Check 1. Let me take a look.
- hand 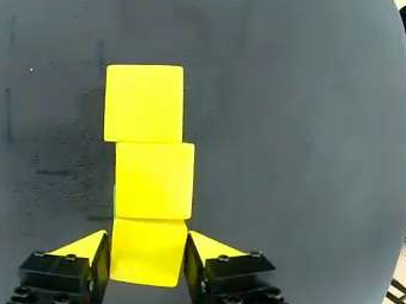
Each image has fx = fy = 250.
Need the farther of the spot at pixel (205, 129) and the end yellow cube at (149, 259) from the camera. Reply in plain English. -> Of the spot at pixel (205, 129) and the end yellow cube at (149, 259), the more remote from the camera is the spot at pixel (205, 129).
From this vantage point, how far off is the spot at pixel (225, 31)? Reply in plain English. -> The photo places the spot at pixel (225, 31) at a depth of 7.4 inches.
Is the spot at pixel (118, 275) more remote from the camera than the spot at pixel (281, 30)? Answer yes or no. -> No.
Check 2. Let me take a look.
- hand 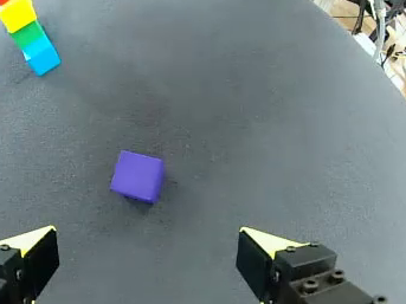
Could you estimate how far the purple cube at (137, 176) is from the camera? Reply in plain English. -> Relative to the camera, the purple cube at (137, 176) sits at a depth of 6.6 inches.
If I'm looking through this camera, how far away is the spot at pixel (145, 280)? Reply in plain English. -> From where the picture was taken, the spot at pixel (145, 280) is about 6.8 inches away.
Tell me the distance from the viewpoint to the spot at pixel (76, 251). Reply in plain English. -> Relative to the camera, the spot at pixel (76, 251) sits at a depth of 6.8 inches.
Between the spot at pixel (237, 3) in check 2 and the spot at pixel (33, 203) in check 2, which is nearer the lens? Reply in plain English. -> Between the spot at pixel (33, 203) in check 2 and the spot at pixel (237, 3) in check 2, the lens is nearest to the spot at pixel (33, 203) in check 2.
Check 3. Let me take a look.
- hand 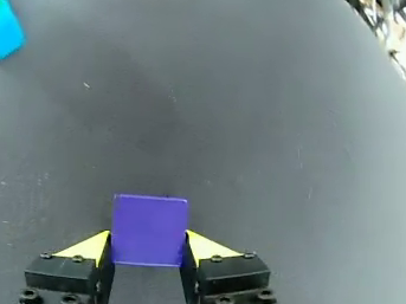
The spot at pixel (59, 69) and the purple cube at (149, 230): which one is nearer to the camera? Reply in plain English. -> Out of the spot at pixel (59, 69) and the purple cube at (149, 230), closest to the camera is the purple cube at (149, 230).
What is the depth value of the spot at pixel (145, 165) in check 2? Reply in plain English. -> Relative to the camera, the spot at pixel (145, 165) in check 2 sits at a depth of 6.7 inches.
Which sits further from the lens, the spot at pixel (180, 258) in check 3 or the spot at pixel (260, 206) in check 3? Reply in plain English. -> When the spot at pixel (260, 206) in check 3 and the spot at pixel (180, 258) in check 3 are compared by camera distance, the farther is the spot at pixel (260, 206) in check 3.
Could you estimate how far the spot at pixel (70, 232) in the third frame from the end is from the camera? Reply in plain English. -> Along the camera's viewing axis, the spot at pixel (70, 232) in the third frame from the end is 6.8 inches out.
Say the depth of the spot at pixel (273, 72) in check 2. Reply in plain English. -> Judging by eye, the spot at pixel (273, 72) in check 2 is 9.5 inches from the camera.
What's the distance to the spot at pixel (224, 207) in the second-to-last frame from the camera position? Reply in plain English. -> From where the picture was taken, the spot at pixel (224, 207) in the second-to-last frame is about 7.8 inches away.
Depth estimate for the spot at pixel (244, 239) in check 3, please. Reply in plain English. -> Measured from the camera, the spot at pixel (244, 239) in check 3 is 5.7 inches away.
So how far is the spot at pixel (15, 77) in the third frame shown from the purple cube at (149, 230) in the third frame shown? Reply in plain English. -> Measured in 3D, the distance from the spot at pixel (15, 77) in the third frame shown to the purple cube at (149, 230) in the third frame shown is 5.5 inches.
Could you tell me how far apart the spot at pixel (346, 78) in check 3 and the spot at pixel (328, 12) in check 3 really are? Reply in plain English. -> Measured in 3D, the distance from the spot at pixel (346, 78) in check 3 to the spot at pixel (328, 12) in check 3 is 3.4 inches.
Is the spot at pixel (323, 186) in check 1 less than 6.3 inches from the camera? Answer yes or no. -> No.
